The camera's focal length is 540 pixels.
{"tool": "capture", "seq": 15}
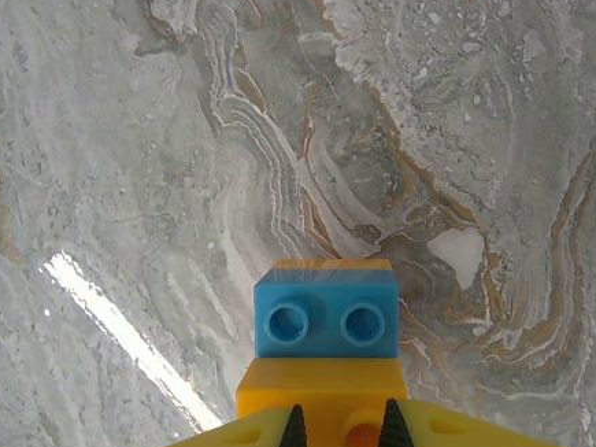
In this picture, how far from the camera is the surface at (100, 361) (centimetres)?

roughly 20.5 cm

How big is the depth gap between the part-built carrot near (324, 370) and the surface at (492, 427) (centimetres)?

roughly 3.3 cm

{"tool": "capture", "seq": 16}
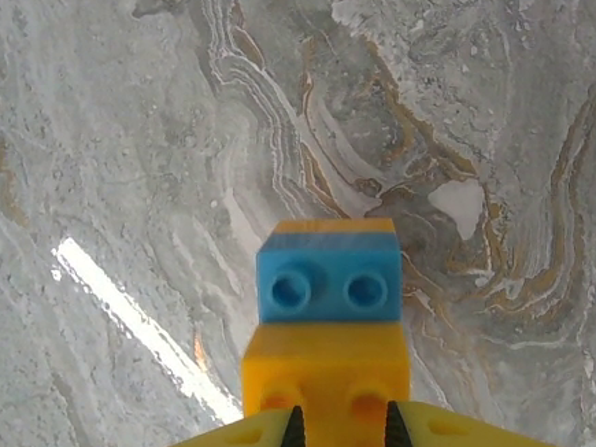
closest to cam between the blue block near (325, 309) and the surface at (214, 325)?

the blue block near (325, 309)

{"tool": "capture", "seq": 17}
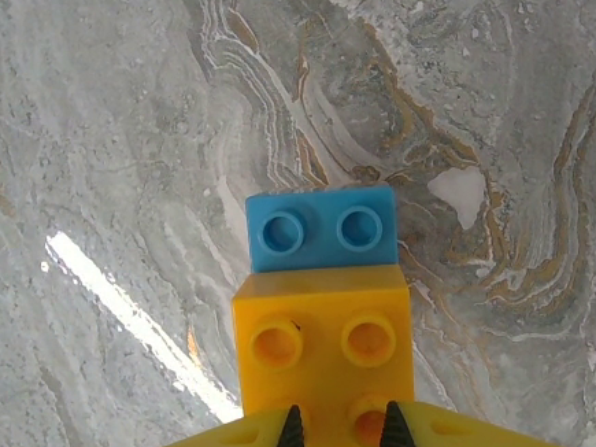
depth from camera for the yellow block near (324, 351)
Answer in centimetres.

roughly 10.9 cm

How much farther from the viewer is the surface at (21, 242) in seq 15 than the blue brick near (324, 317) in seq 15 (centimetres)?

roughly 8.9 cm

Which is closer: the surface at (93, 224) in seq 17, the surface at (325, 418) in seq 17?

the surface at (325, 418) in seq 17

